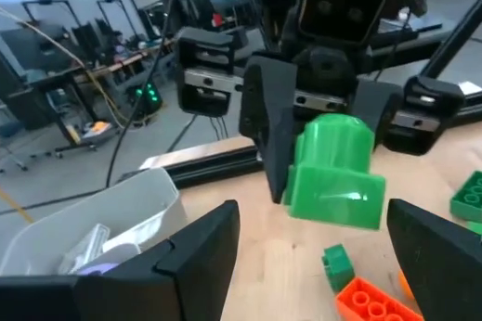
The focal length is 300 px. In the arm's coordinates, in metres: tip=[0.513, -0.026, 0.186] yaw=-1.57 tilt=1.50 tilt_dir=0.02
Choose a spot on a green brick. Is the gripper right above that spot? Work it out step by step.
Green brick: pixel (474, 200)
Where the gripper would land: (311, 209)
Gap right in the picture ≈ 0.153 m
Gap up in the picture ≈ 0.172 m
Picture right, in the arm's axes = (cos(yaw), sin(yaw)) = (cos(-1.57), sin(-1.57)) = (0.001, -1.000)
Picture up, in the arm's axes = (-sin(yaw), cos(yaw)) = (1.000, 0.001)
Move = gap right × picture right + gap up × picture up = 0.153 × (0.001, -1.000) + 0.172 × (1.000, 0.001) = (0.172, -0.153) m
Target = tip + move = (0.513, -0.026) + (0.172, -0.153) = (0.685, -0.179) m
Distance to move = √(0.172² + (-0.153)²) = 0.230 m
Lined up (within 0.02 m)? 0.230 ≥ 0.02, so no
